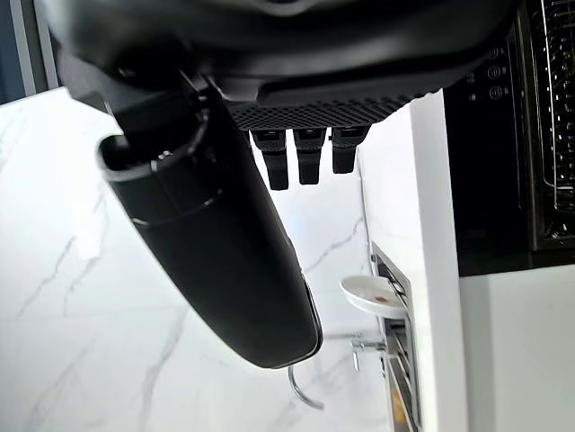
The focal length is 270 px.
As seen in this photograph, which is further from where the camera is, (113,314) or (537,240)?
(113,314)

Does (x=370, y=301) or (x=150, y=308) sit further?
(x=150, y=308)

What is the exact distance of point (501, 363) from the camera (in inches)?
13.72

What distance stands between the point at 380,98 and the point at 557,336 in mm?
469

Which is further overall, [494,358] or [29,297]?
[29,297]

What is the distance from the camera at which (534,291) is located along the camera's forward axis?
1.145ft

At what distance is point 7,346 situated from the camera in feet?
3.207

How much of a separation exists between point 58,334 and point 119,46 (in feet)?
4.166

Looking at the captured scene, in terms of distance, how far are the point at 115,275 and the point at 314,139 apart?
0.989 meters

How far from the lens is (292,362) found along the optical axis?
3.55 inches

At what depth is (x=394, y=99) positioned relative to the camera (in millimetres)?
67

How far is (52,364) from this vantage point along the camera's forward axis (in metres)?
0.966

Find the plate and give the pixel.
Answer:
(373, 293)

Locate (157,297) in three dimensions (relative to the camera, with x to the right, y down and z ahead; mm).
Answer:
(-431, 243, 902)

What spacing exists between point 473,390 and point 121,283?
97.7 cm

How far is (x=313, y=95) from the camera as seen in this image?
59mm

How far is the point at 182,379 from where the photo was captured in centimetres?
91.8

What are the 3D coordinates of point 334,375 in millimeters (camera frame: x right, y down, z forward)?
(155, 489, 875)
